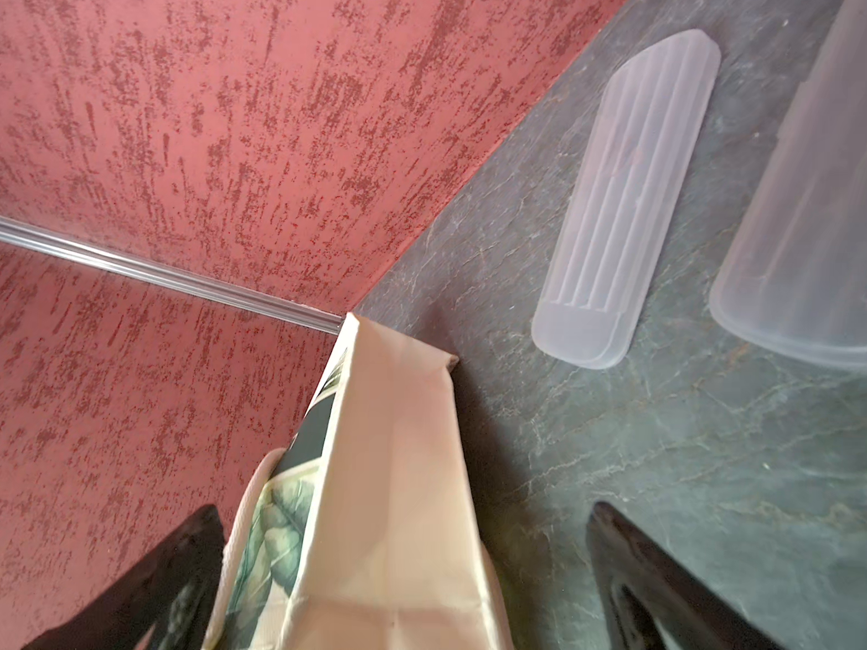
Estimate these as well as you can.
Give the end-effector-frame move to the bag seen at column 358, row 569, all three parts. Use cm.
2.6 centimetres to the left, 14.6 centimetres down and 7.9 centimetres forward, relative to the hand.

